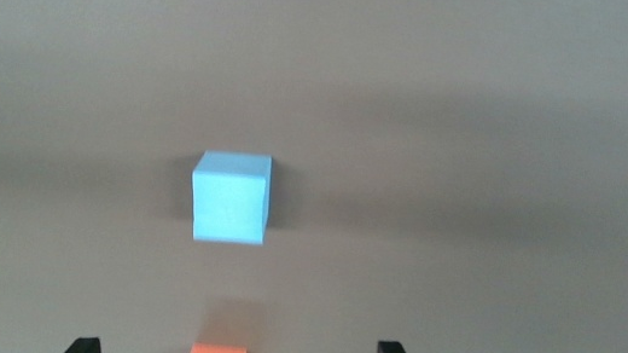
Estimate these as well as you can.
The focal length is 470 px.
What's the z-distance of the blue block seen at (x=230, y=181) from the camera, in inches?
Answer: 14.8 in.
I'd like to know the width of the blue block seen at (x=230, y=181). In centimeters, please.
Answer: 6.2 cm.
